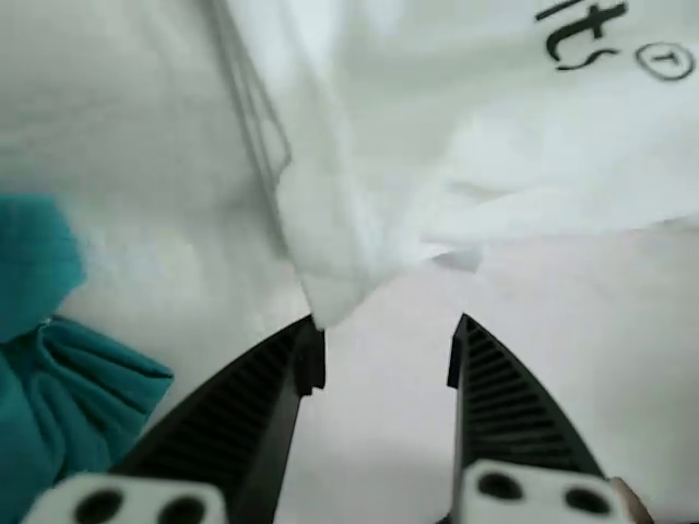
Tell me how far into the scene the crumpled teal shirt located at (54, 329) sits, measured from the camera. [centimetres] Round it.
approx. 16 cm
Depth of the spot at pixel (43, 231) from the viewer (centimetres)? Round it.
approx. 13 cm
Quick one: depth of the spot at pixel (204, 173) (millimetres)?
approx. 145 mm
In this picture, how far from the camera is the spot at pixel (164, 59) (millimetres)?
approx. 128 mm
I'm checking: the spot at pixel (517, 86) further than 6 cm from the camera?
yes
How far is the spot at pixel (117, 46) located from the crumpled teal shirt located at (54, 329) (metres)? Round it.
approx. 0.09 m
